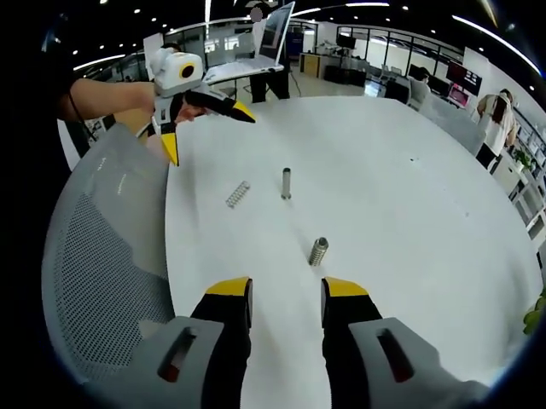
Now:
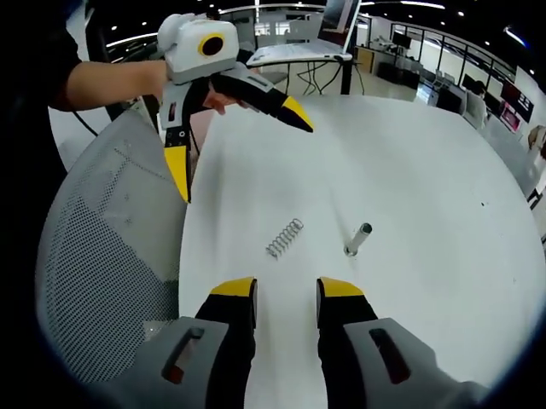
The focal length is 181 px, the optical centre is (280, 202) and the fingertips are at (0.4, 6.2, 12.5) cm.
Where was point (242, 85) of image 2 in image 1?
[206, 97]
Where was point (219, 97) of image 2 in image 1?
[189, 109]
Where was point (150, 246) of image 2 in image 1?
[139, 247]
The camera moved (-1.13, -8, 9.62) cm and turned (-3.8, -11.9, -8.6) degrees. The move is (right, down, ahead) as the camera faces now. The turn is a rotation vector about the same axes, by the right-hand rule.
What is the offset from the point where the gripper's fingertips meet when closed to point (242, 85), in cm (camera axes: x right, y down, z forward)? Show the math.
In image 1: (206, 97)
Lens distortion: too large to triangulate
Depth ~ 15.5 cm
Right of the camera ~ -3.9 cm
Down from the camera ~ -11.9 cm
Offset = (right, down, depth) - fingertips = (-3.9, -11.9, 15.5) - (0.4, 6.2, 12.5) = (-4.3, -18.1, 3.0) cm
Would the fingertips close on that exact spot? no
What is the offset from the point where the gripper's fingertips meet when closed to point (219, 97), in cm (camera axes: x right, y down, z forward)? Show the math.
In image 1: (189, 109)
Lens distortion: too large to triangulate
Depth ~ 18.4 cm
Right of the camera ~ -7.3 cm
Down from the camera ~ -12.6 cm
Offset = (right, down, depth) - fingertips = (-7.3, -12.6, 18.4) - (0.4, 6.2, 12.5) = (-7.7, -18.8, 5.9) cm
Would the fingertips close on that exact spot? no
